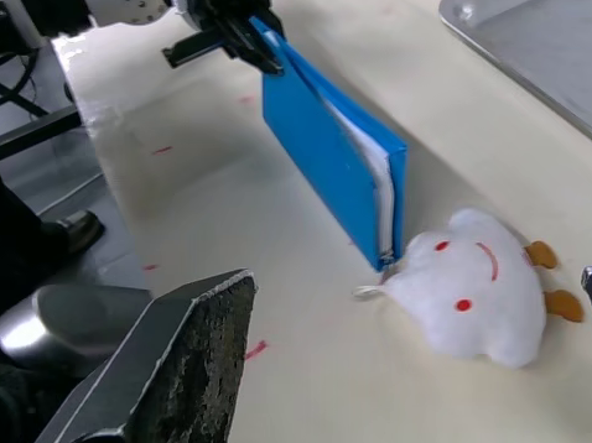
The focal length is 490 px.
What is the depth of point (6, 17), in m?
0.35
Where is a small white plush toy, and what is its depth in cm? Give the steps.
Position in the image: (467, 282)
Opposite edges: (429, 231), (538, 350)
Size in the image = √((538 − 429)² + (350 − 231)²) = 161 px
True size ≈ 8.1 cm
Depth = focal length × true size / size in the image = 490 × 8.1 / 161 = 24.7 cm
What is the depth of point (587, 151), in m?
0.33
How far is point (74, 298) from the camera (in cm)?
45.9
